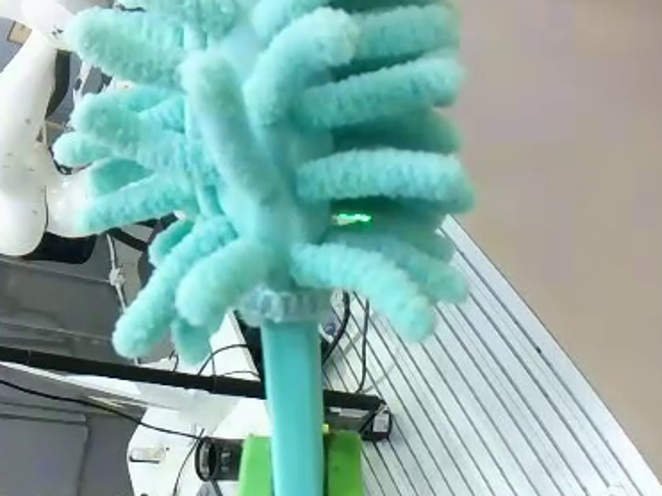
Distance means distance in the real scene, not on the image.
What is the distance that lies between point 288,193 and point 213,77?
0.070 ft

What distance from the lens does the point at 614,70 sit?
67.5 cm

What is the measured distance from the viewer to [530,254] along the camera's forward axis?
720mm

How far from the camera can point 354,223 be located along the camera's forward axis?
0.337 feet

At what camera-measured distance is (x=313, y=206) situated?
99mm

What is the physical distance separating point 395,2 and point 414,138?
0.022 m

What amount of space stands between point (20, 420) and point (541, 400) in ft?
11.482

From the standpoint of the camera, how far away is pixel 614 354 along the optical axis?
60.8 cm

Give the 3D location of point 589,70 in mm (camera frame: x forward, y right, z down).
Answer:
(702, 305, -211)

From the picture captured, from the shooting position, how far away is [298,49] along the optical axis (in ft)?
0.287

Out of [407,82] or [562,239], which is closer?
[407,82]

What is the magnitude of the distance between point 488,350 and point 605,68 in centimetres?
42.9

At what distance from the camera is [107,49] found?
9.9cm

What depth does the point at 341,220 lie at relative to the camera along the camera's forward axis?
0.337ft

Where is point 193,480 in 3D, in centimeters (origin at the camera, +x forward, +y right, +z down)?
(125.6, -28.3, 48.1)

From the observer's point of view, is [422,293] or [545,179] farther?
[545,179]

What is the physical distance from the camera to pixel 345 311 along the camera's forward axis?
117.0 centimetres

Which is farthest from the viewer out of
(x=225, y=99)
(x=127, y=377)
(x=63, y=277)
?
(x=63, y=277)

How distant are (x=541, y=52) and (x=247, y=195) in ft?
2.510

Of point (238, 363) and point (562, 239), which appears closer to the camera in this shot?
point (562, 239)

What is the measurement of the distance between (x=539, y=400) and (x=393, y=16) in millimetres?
807

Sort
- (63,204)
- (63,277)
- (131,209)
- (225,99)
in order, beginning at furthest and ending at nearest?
(63,277)
(63,204)
(131,209)
(225,99)

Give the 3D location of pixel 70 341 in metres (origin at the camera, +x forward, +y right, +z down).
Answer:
(4.085, -1.758, 0.618)
